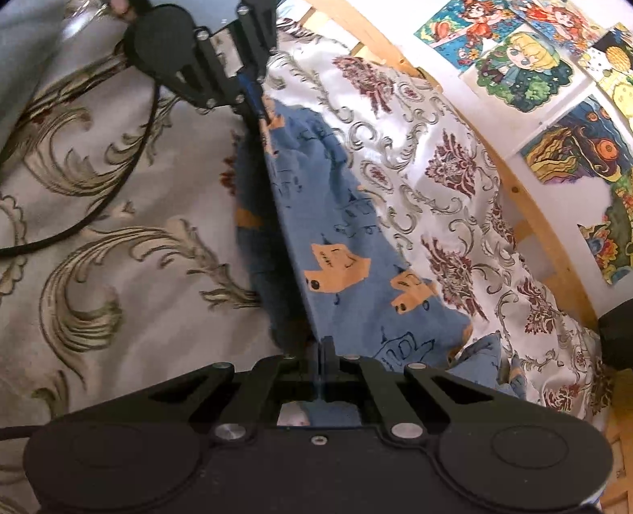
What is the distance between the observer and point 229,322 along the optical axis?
168 mm

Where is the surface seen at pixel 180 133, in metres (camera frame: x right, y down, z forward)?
(-0.108, -0.100, 0.210)

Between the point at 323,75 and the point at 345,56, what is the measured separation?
13.0 centimetres

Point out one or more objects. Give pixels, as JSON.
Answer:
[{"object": "black cable", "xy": [76, 227]}]

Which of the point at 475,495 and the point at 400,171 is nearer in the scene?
the point at 475,495

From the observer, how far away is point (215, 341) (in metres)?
0.154

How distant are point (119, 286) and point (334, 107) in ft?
1.217

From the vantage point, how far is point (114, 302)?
0.394ft

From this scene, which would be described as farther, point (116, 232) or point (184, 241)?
point (184, 241)

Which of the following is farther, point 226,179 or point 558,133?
point 558,133

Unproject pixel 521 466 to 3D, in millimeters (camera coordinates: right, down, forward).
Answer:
(39, 39, 37)

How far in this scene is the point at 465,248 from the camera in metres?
0.534

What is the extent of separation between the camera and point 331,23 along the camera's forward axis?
1.566 feet

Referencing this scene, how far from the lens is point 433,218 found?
0.532 m

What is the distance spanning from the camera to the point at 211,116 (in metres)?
0.246

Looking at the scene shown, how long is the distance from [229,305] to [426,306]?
186mm

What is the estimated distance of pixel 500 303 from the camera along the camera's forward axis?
0.511 metres

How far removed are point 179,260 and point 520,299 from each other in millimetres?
599
